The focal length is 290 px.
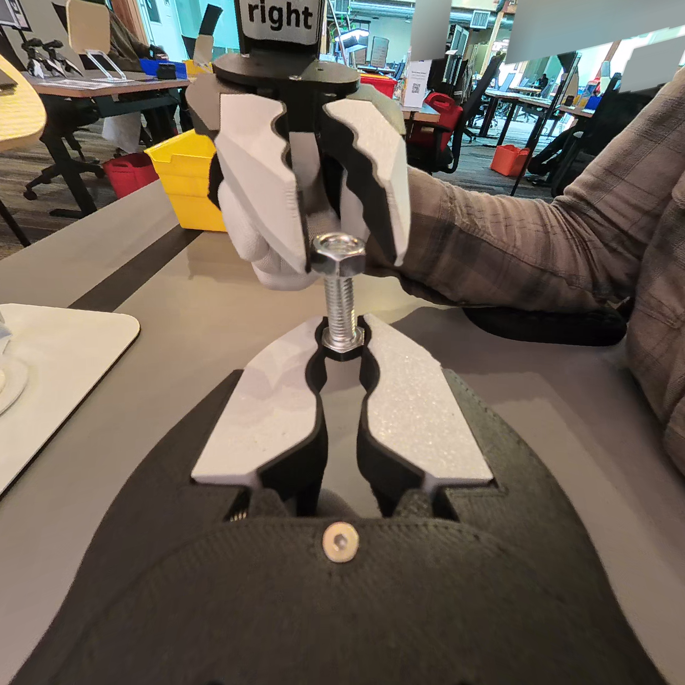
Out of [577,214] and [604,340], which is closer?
[577,214]

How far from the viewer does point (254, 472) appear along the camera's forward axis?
0.064m

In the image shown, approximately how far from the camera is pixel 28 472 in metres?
0.186

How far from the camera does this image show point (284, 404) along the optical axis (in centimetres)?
8.1

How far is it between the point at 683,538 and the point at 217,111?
35.6 cm

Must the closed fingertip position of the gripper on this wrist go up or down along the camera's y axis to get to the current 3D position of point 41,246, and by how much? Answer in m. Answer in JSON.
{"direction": "up", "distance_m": 0.116}

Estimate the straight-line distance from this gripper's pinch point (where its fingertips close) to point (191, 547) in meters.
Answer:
0.108

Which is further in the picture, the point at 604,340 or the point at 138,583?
the point at 604,340

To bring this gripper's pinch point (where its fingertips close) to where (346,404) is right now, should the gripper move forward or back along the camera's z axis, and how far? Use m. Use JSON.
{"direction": "forward", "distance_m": 0.100}

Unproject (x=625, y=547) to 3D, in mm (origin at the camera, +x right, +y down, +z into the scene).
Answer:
(179, 130, 182)

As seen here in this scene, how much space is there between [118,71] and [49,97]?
0.525m

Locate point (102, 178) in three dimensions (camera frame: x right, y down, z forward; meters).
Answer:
(-2.171, -1.486, 2.605)

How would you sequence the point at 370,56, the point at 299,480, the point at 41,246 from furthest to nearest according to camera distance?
1. the point at 370,56
2. the point at 41,246
3. the point at 299,480

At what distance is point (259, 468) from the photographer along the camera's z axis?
0.064 m

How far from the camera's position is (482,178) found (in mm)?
3672

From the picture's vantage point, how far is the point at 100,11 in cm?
171.7

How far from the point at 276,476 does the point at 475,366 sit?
26.5cm

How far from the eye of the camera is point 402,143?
0.113m

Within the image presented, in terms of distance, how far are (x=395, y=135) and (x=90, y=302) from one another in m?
0.355

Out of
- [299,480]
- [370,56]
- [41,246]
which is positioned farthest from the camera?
[370,56]

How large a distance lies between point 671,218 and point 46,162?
438.8 cm

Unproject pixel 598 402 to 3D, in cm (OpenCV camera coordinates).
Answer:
(23.5, 5.5, 26.4)

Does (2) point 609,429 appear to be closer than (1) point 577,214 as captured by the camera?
Yes

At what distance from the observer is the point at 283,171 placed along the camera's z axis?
0.087m

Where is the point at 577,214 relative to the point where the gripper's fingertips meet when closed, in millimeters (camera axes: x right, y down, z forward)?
(232, -116, 142)

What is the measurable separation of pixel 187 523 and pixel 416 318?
1.010ft

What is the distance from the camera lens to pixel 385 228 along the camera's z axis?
0.293ft
